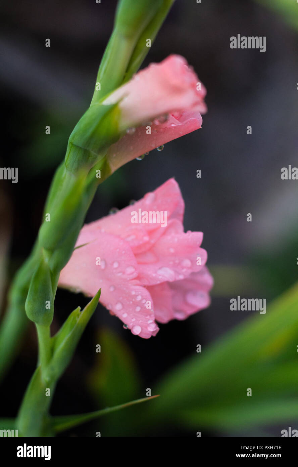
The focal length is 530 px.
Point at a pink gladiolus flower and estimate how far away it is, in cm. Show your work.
Location: (143, 262)
Opposite edges: (70, 258), (206, 268)
Size in the image = √((206 − 70)² + (268 − 258)²) = 136 px
Physical size ≈ 6.1 cm
Distance = focal length × physical size ÷ size in the image = 530 × 6.1 ÷ 136 = 23.8 cm
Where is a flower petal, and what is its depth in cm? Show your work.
Location: (138, 230)
Opposite edges: (77, 245), (182, 199)
Size in the image = √((182 − 77)² + (245 − 199)²) = 115 px
Physical size ≈ 5.3 cm
Distance = focal length × physical size ÷ size in the image = 530 × 5.3 ÷ 115 = 24.4 cm
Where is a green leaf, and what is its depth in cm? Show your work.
Location: (91, 415)
Opposite edges: (53, 426), (158, 395)
Size in the image = √((158 − 53)² + (426 − 395)²) = 109 px
Physical size ≈ 5.3 cm
Distance = focal length × physical size ÷ size in the image = 530 × 5.3 ÷ 109 = 25.8 cm
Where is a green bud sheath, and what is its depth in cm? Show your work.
Location: (40, 296)
Opposite edges: (39, 324), (42, 257)
Size in the image = √((42 − 39)² + (324 − 257)²) = 67 px
Physical size ≈ 2.8 cm
Distance = focal length × physical size ÷ size in the image = 530 × 2.8 ÷ 67 = 22.1 cm
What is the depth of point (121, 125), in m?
0.197
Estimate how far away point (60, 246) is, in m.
0.222
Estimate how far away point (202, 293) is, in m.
0.262
